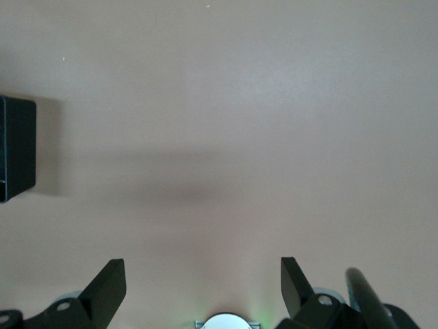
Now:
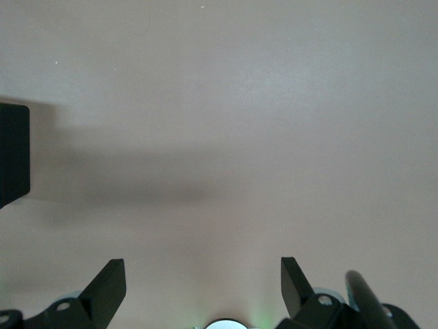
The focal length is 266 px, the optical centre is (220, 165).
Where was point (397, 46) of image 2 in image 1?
[397, 48]
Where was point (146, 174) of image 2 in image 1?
[149, 169]
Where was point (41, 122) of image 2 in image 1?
[47, 117]
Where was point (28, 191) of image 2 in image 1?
[33, 185]
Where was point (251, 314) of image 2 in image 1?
[251, 308]
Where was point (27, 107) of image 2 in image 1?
[33, 102]
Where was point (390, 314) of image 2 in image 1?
on the gripper
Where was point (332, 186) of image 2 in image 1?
[333, 183]
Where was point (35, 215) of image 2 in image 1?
[39, 209]
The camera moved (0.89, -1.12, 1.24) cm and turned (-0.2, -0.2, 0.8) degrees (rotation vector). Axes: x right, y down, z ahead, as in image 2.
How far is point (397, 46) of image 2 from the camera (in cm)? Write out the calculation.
Same point in image 1: (397, 48)
Lens distortion: small
Without the rotation = (397, 48) rotated by (0.2, 0.2, -0.8) degrees = (397, 44)
Parallax in y = 44 - 46 = -2 px, too small to triangulate
Estimated depth ≈ 57.2 cm
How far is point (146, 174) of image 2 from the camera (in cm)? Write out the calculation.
Same point in image 1: (149, 169)
Lens distortion: small
Without the rotation = (149, 169) rotated by (0.2, 0.2, -0.8) degrees = (150, 169)
Parallax in y = 169 - 174 = -5 px, too small to triangulate
Estimated depth ≈ 65.9 cm
